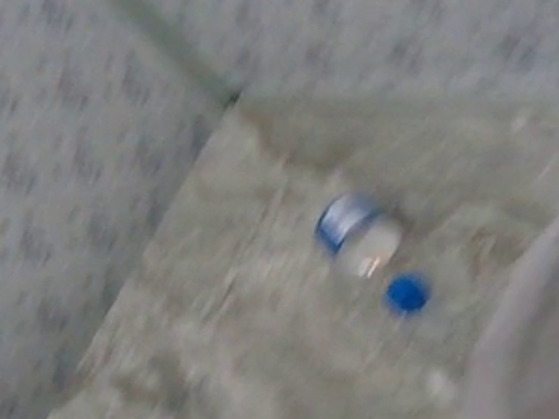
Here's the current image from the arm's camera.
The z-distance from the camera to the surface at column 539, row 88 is 66 centimeters.
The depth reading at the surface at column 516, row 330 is 22 centimeters.
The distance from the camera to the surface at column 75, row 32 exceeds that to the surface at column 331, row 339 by 21 centimeters.
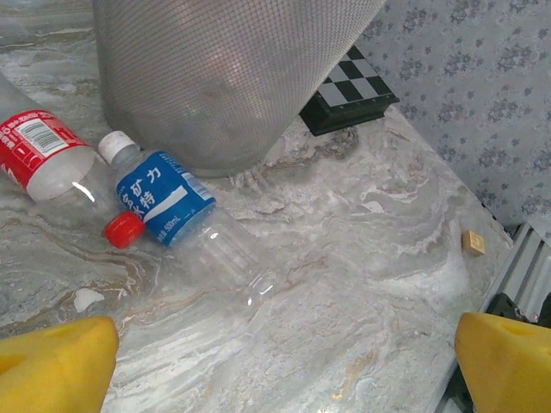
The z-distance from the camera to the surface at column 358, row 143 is 53 centimeters.
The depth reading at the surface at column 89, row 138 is 35 centimeters.
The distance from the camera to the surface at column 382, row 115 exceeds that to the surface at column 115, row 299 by 31 centimeters.
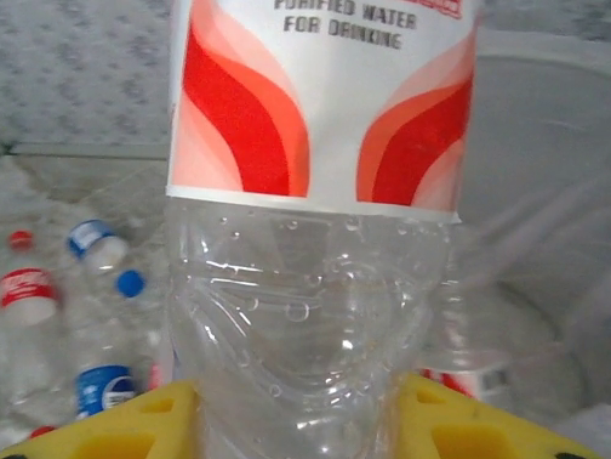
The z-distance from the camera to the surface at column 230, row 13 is 7 centimeters.
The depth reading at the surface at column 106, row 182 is 70 centimeters.
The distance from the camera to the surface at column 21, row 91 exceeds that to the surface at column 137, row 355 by 14 centimeters.
